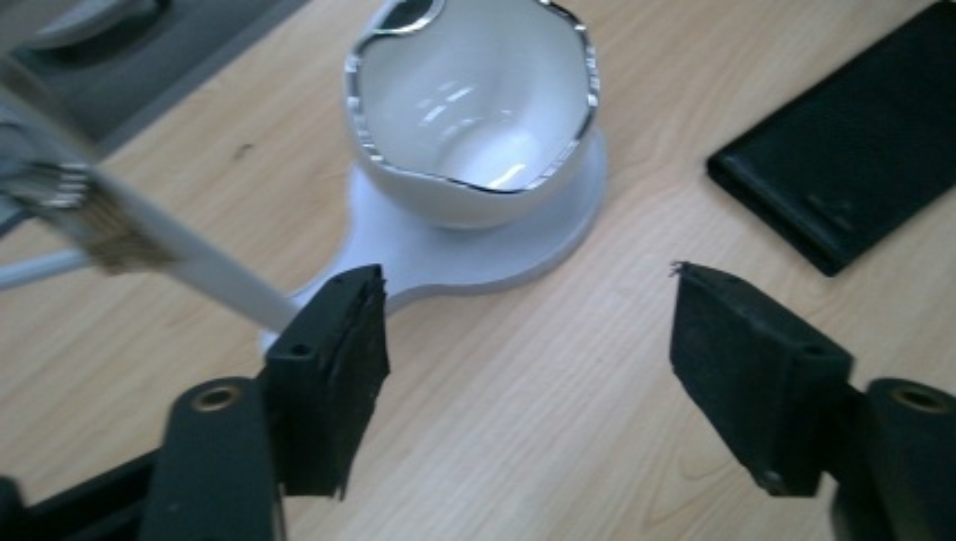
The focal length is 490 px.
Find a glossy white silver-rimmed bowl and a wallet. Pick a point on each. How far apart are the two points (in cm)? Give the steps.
Glossy white silver-rimmed bowl: pixel (472, 84), depth: about 31.3 cm
Wallet: pixel (837, 167), depth: about 27.4 cm
Offset in the image plane: about 21.6 cm
Depth offset = 31.3 - 27.4 = 3.9 cm
Total distance = sqrt(offset in the image plane^2 + depth offset^2) = sqrt(21.6^2 + 3.9^2) = 21.9 cm
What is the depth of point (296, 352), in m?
0.073
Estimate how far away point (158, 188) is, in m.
0.380
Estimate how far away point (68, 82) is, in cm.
150.5
